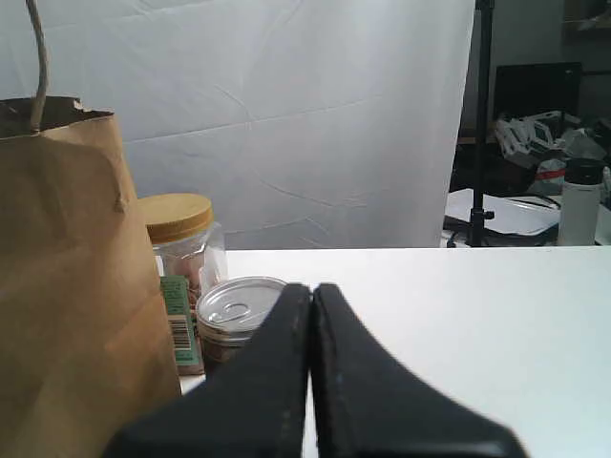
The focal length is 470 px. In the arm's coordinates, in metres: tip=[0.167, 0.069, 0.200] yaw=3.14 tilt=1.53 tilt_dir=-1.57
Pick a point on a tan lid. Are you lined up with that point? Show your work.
Tan lid: pixel (178, 217)
Spot straight below the gripper: below the picture
Error right in the picture ≈ -0.120 m
Error up in the picture ≈ 0.302 m
Picture right, in the arm's axes = (cos(yaw), sin(yaw)) = (cos(3.14), sin(3.14)) = (-1.000, 0.002)
Picture up, in the arm's axes = (-sin(yaw), cos(yaw)) = (-0.002, -1.000)
Move = error right × picture right + error up × picture up = -0.120 × (-1.000, 0.002) + 0.302 × (-0.002, -1.000) = (0.119, -0.302) m
New position = tip + move = (0.167, 0.069) + (0.119, -0.302) = (0.286, -0.233) m
Length of the move = √(0.119² + (-0.302)²) = 0.325 m
Lined up (within 0.02 m)? 0.325 ≥ 0.02, so no
